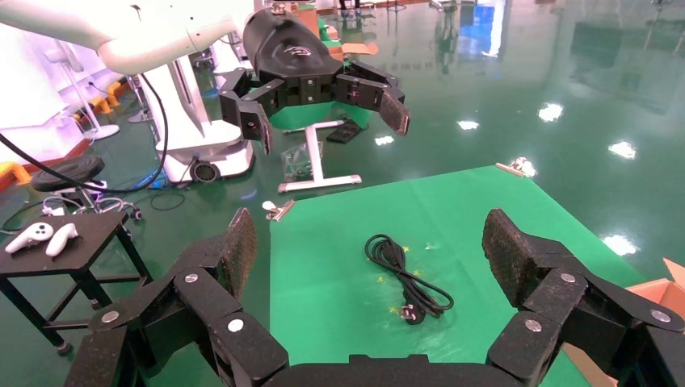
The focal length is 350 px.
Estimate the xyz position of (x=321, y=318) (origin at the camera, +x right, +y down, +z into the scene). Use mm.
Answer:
(-35, 187, 542)

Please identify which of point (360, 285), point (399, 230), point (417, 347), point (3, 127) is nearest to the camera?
point (417, 347)

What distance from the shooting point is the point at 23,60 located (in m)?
2.532

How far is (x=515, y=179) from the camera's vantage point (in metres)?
0.804

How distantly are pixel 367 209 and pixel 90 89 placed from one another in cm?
380.1

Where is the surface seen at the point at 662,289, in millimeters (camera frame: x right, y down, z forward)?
(437, 127, 480)

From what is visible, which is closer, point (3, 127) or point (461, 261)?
point (461, 261)

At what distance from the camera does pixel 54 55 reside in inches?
115.27

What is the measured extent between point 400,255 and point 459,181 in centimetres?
30.4

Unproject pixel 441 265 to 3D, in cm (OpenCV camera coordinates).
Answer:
(16.8, 11.9, 61.2)

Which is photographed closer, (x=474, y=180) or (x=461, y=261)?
(x=461, y=261)

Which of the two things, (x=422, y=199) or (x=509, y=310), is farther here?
(x=422, y=199)

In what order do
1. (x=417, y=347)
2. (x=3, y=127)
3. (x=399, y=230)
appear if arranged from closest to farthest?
(x=417, y=347)
(x=399, y=230)
(x=3, y=127)

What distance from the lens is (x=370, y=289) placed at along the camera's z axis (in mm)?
586

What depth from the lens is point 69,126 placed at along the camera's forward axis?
2734 mm

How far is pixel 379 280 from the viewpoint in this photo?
0.600 metres

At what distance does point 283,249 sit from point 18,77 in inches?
119.96

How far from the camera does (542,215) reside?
2.272 ft

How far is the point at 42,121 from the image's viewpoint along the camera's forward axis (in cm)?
260.9

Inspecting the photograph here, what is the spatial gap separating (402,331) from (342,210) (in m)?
0.322

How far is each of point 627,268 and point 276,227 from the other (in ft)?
2.057

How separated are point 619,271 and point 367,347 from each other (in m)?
0.428

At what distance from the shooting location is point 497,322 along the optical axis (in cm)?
51.0
